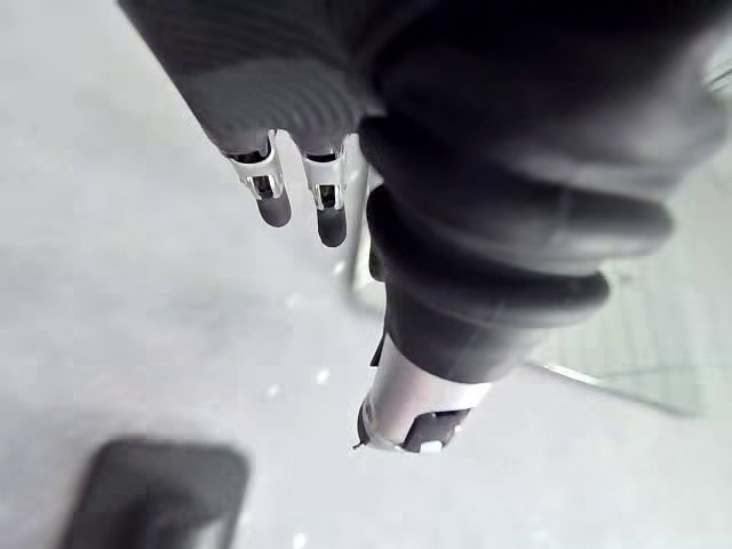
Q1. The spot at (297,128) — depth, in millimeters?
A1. 80 millimeters.

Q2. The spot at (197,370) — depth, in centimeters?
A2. 13.6 centimeters.

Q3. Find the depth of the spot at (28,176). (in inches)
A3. 4.8 inches.

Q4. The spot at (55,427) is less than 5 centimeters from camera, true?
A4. No.

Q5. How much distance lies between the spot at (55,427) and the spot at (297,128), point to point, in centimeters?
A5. 12.2 centimeters.

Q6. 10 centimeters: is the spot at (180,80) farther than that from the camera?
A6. No.

